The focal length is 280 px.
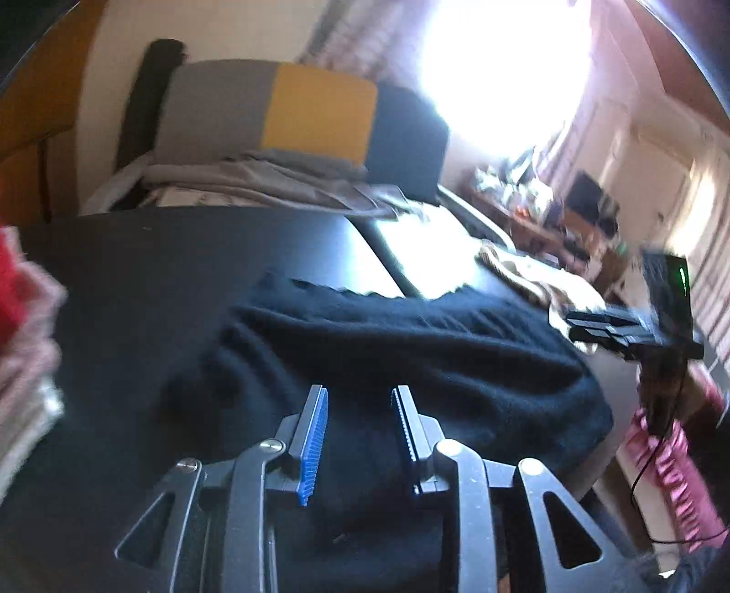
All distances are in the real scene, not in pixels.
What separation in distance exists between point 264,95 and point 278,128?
0.14m

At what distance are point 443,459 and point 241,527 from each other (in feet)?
0.19

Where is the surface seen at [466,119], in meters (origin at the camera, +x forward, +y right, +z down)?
(1.123, 0.567, -1.034)

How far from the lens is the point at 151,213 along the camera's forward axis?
0.34 metres

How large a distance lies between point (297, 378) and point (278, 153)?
2.609ft

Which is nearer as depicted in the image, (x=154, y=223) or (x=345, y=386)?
(x=345, y=386)

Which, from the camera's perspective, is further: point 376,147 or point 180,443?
point 376,147

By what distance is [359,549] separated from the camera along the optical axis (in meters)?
0.12

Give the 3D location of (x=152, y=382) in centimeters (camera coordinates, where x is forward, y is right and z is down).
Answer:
(16.7, -15.5, 5.0)

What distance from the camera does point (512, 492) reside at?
61mm

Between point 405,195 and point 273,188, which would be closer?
point 273,188

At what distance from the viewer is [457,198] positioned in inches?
41.65

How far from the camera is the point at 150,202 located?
0.53 m

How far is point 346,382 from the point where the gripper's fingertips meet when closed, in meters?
0.08

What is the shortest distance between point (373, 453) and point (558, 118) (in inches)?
79.57

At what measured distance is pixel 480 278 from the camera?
46.9 centimetres

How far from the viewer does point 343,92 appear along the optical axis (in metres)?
0.75

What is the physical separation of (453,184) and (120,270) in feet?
5.16

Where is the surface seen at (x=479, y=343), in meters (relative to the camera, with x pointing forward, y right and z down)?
(0.231, 0.107, 0.023)

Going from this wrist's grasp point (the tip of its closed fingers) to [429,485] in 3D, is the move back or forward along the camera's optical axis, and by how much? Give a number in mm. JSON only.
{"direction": "back", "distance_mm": 62}

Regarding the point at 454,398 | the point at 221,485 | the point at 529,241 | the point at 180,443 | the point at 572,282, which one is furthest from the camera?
the point at 529,241

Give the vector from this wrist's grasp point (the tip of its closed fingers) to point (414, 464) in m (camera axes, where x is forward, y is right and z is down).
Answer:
(-0.056, 0.017, 0.009)

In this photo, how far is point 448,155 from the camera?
1270 millimetres

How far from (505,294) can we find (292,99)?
34.23 inches

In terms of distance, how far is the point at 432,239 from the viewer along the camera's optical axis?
1.782 feet

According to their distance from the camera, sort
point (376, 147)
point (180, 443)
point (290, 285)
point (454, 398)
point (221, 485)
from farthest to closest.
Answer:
point (376, 147) → point (290, 285) → point (454, 398) → point (180, 443) → point (221, 485)

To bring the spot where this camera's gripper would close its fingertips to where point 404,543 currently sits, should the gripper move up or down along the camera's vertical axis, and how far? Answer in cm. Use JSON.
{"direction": "down", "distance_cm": 10.4}
